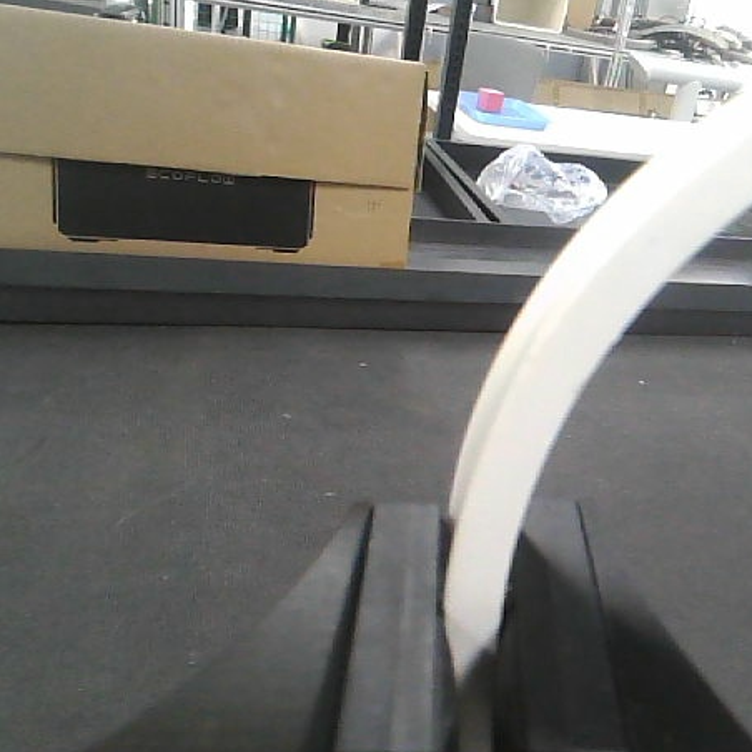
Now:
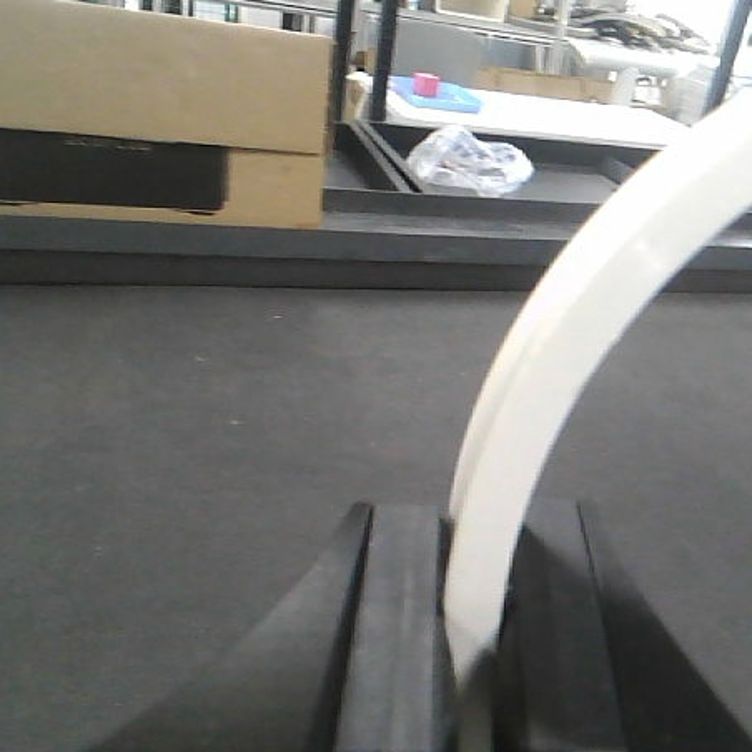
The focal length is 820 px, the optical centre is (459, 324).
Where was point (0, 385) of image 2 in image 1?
[77, 444]
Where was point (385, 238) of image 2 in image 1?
[474, 278]
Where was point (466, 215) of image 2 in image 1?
[549, 247]
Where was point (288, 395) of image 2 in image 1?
[381, 457]
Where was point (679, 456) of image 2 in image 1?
out of view
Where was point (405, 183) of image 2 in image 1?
[480, 211]
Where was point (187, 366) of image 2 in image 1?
[271, 422]
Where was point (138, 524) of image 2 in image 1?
[231, 620]
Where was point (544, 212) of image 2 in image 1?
hidden
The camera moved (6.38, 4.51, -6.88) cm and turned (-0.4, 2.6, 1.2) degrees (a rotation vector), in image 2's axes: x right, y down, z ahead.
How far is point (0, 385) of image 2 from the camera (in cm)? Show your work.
Match in image 1: (77, 444)
Lens distortion: small
Without the rotation = (77, 444) rotated by (0.4, -2.6, -1.2) degrees = (34, 449)
Shift in y = 449 − 385 = 64 px
Pixels from centre = 449 − 324 = 125 px
Depth = (focal length × move down − pixels from centre × move ahead) / shift = (820 × 4.51 − 125 × (-6.88)) / 64 = (3698.2 − (-860)) / 64 = 4558.2 / 64 = 71.2 cm
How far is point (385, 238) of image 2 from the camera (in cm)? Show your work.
Match in image 1: (474, 278)
Lens distortion: small
Without the rotation = (474, 278) rotated by (0.4, -2.6, -1.2) degrees = (436, 272)
Shift in x = 436 − 385 = 51 px
Pixels from centre = 436 − 459 = -23 px
Depth = (focal length × move right − pixels from centre × move ahead) / shift = (820 × 6.38 − (-23) × (-6.88)) / 51 = (5231.6 − 158.24) / 51 = 5073.36 / 51 = 99.5 cm
